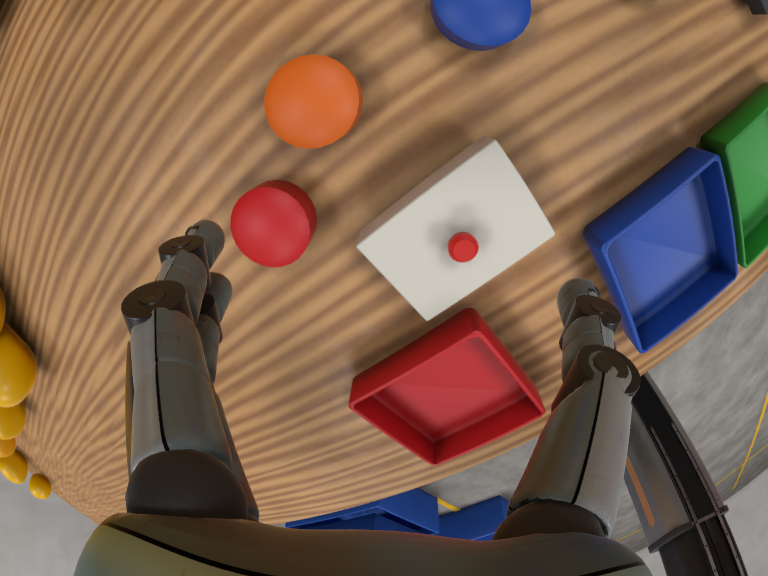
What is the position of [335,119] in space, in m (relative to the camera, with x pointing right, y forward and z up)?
(-0.035, 0.227, 0.121)

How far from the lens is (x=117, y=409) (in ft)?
1.638

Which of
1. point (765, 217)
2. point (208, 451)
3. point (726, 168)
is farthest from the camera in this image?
point (765, 217)

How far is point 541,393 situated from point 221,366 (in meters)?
0.418

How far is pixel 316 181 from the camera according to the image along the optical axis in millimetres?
286

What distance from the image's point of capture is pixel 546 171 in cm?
27.0

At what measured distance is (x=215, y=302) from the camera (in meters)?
0.114

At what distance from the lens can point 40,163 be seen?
0.875 ft

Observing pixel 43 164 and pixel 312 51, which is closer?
pixel 312 51

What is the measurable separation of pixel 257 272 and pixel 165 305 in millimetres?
279

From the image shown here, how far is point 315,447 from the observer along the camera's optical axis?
0.483m

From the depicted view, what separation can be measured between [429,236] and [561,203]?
5.48 inches

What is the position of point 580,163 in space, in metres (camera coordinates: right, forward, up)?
(0.177, 0.263, 0.112)

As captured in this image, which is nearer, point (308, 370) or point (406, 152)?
point (406, 152)

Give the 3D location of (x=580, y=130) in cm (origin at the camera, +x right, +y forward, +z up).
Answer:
(17.3, 24.8, 13.8)

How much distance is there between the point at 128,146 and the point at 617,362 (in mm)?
411

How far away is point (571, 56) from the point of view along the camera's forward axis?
21.6 centimetres

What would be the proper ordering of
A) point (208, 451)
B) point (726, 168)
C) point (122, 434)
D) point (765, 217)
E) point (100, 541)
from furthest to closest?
point (122, 434) > point (765, 217) > point (726, 168) > point (208, 451) > point (100, 541)

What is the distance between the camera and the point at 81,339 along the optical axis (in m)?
0.412

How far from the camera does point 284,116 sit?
0.226m

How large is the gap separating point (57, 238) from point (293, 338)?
37.3 centimetres

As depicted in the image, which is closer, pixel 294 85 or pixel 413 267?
pixel 294 85

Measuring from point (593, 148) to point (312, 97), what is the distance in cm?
24.3
